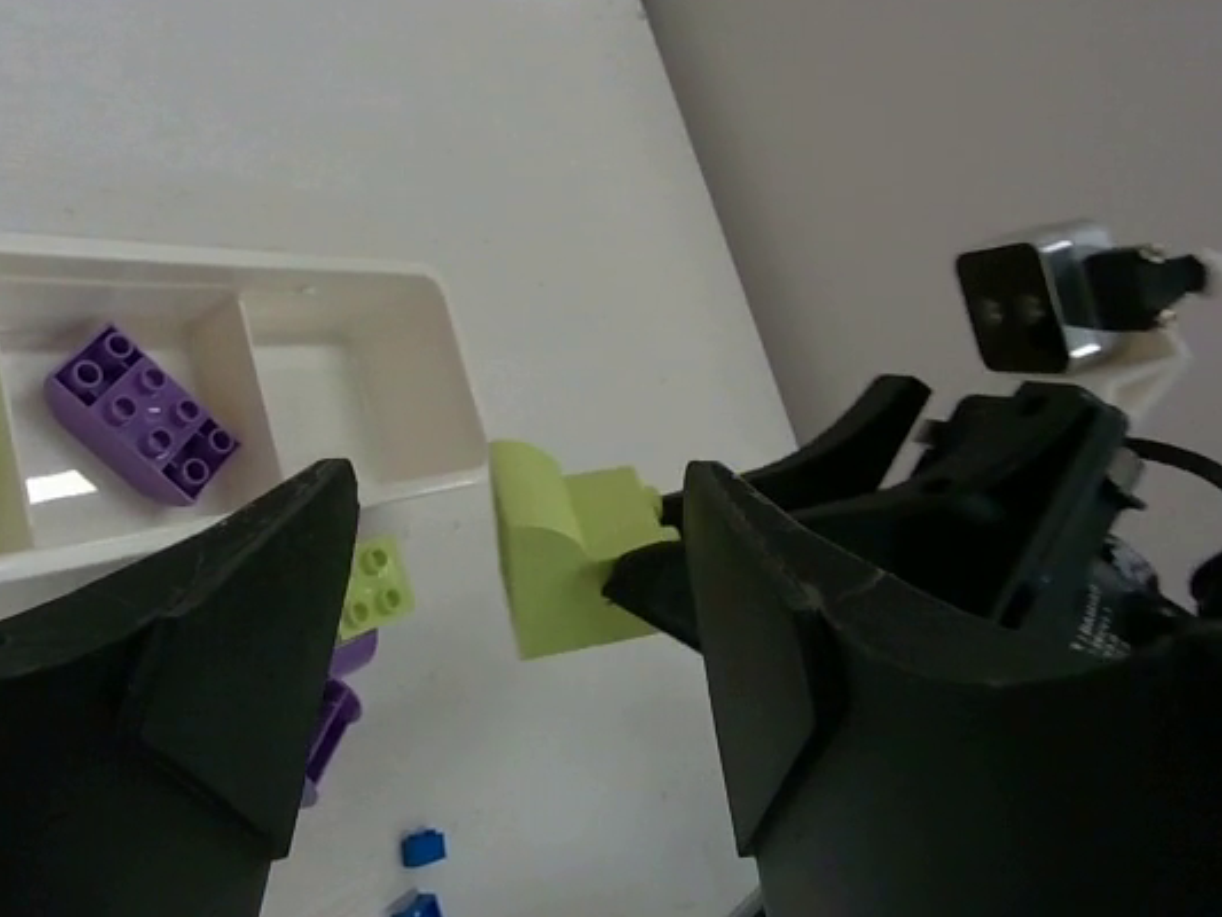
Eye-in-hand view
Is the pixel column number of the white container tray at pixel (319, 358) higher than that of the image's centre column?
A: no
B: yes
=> A
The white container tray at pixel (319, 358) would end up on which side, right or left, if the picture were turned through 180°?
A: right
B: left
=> A
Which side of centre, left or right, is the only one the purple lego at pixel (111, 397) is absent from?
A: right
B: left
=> A
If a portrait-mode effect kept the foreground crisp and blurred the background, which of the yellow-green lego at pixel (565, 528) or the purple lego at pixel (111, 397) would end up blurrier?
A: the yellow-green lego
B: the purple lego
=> B
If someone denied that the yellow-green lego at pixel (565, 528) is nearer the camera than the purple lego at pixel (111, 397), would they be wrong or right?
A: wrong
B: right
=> A
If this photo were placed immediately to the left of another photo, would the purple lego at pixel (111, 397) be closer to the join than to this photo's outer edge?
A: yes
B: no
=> B
